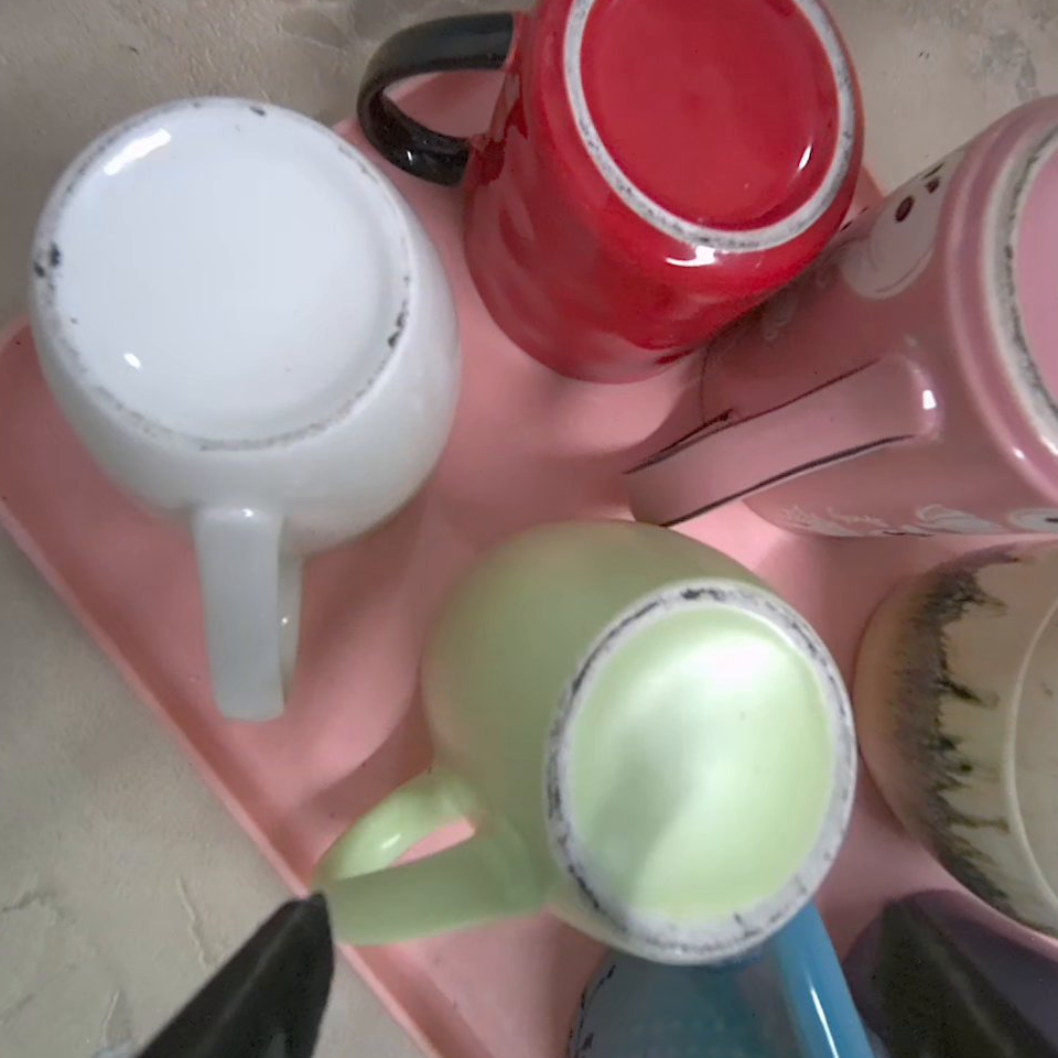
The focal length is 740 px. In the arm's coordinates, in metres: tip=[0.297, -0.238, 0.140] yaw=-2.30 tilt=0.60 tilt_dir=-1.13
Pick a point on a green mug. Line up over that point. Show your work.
Green mug: at (635, 693)
Spot straight below the gripper: (559, 809)
Offset right in the image ≈ 0.012 m
Offset up in the image ≈ 0.016 m
Image right, in the arm's axes = (cos(yaw), sin(yaw)) = (cos(-2.30), sin(-2.30)) = (-0.666, -0.746)
Image up, in the arm's axes = (-sin(yaw), cos(yaw)) = (0.746, -0.666)
Move = offset right × image right + offset up × image up = 0.012 × (-0.666, -0.746) + 0.016 × (0.746, -0.666) = (0.004, -0.020) m
New position = tip + move = (0.297, -0.238) + (0.004, -0.020) = (0.301, -0.258) m
Length of the move = √(0.004² + (-0.020)²) = 0.02040 m
Already lined up (within 0.02 m)? 0.02040 ≥ 0.02, so no
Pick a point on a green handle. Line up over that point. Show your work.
Green handle: at (465, 886)
Spot straight below the gripper: (559, 809)
Offset right in the image ≈ -0.013 m
Offset up in the image ≈ -0.018 m
Image right, in the arm's axes = (cos(yaw), sin(yaw)) = (cos(-2.30), sin(-2.30)) = (-0.666, -0.746)
Image up, in the arm's axes = (-sin(yaw), cos(yaw)) = (0.746, -0.666)
Move = offset right × image right + offset up × image up = -0.013 × (-0.666, -0.746) + (-0.018) × (0.746, -0.666) = (-0.005, 0.022) m
New position = tip + move = (0.297, -0.238) + (-0.005, 0.022) = (0.292, -0.216) m
Length of the move = √((-0.005)² + 0.022²) = 0.023 m
Already lined up (within 0.02 m)? 0.023 ≥ 0.02, so no
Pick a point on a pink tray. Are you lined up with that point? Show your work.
Pink tray: at (481, 991)
Spot straight below the gripper: (559, 809)
Offset right in the image ≈ -0.001 m
Offset up in the image ≈ -0.080 m
Image right, in the arm's axes = (cos(yaw), sin(yaw)) = (cos(-2.30), sin(-2.30)) = (-0.666, -0.746)
Image up, in the arm's axes = (-sin(yaw), cos(yaw)) = (0.746, -0.666)
Move = offset right × image right + offset up × image up = -0.001 × (-0.666, -0.746) + (-0.080) × (0.746, -0.666) = (-0.059, 0.054) m
New position = tip + move = (0.297, -0.238) + (-0.059, 0.054) = (0.238, -0.184) m
Length of the move = √((-0.059)² + 0.054²) = 0.080 m
Lined up (within 0.02 m)? 0.080 ≥ 0.02, so no
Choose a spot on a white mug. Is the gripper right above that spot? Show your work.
White mug: at (238, 280)
Spot straight below the gripper: (559, 809)
Offset right in the image ≈ -0.048 m
Offset up in the image ≈ 0.076 m
Image right, in the arm's axes = (cos(yaw), sin(yaw)) = (cos(-2.30), sin(-2.30)) = (-0.666, -0.746)
Image up, in the arm's axes = (-sin(yaw), cos(yaw)) = (0.746, -0.666)
Move = offset right × image right + offset up × image up = -0.048 × (-0.666, -0.746) + 0.076 × (0.746, -0.666) = (0.089, -0.015) m
New position = tip + move = (0.297, -0.238) + (0.089, -0.015) = (0.386, -0.253) m
Length of the move = √(0.089² + (-0.015)²) = 0.090 m
Lined up (within 0.02 m)? 0.090 ≥ 0.02, so no
